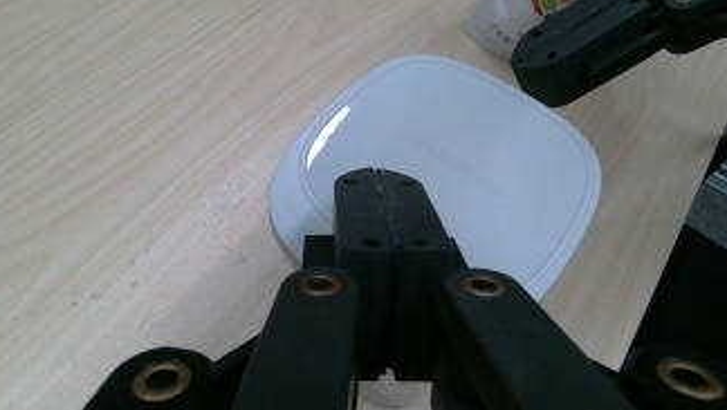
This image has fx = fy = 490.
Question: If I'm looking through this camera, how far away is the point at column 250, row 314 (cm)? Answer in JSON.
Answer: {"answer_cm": 21.8}

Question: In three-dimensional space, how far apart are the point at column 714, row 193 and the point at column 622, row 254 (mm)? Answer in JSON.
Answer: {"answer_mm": 1195}

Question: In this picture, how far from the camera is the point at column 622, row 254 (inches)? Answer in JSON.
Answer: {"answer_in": 10.4}

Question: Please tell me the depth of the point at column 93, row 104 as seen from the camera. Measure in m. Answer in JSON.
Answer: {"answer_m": 0.272}

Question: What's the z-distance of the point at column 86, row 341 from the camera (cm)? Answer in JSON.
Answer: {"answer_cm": 20.2}

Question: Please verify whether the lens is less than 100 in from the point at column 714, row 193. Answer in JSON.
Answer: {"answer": true}

